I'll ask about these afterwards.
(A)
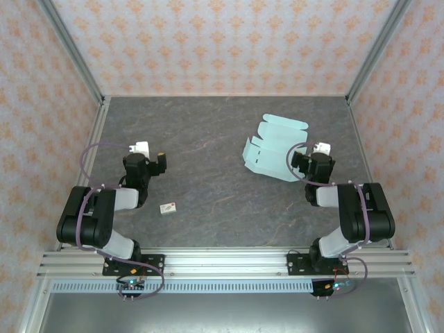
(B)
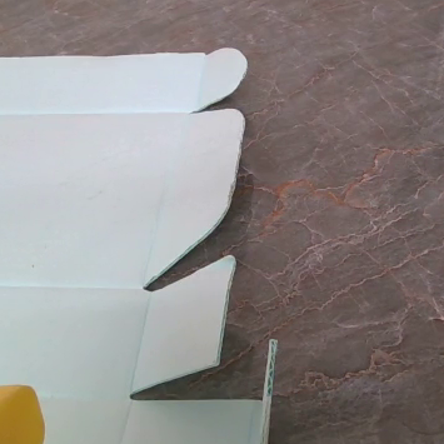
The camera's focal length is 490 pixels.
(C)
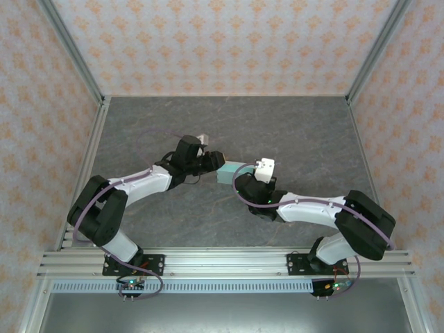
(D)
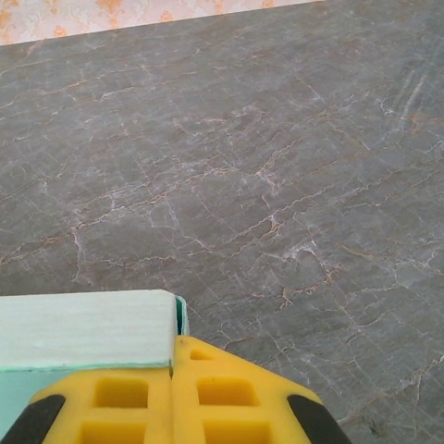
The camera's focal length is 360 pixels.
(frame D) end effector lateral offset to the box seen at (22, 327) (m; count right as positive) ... -0.041
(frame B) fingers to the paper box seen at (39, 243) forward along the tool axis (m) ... 0.107
